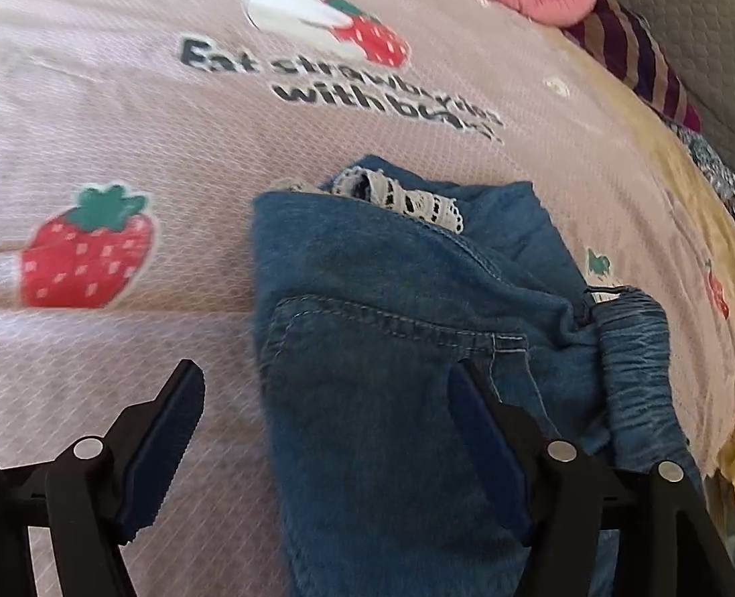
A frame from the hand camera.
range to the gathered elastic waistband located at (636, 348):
131 mm
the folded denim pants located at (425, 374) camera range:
122 mm
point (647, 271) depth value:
300 mm
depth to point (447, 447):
113 mm
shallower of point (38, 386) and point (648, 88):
Point (38, 386)
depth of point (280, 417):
107 mm
